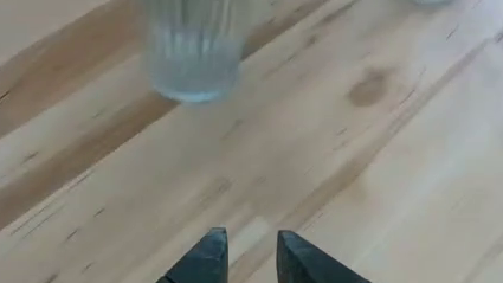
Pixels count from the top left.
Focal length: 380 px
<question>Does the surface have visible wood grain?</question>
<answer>Yes, grain streaks and knots are visible across it.</answer>
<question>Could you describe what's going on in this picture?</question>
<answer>A blurry view looks down on a pale wooden surface with darker streaks and knots. A clear, ribbed container stands near the top, and a small part of another pale or clear item shows at the upper right edge. Two dark gripper fingers reach in from the bottom.</answer>
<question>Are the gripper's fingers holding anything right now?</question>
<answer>No, there is nothing between the fingers.</answer>
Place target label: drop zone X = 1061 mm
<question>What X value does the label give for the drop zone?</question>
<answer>The label gives an X value of 1061 mm.</answer>
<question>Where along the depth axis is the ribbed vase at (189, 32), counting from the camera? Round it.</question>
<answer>Around 17 centimeters</answer>
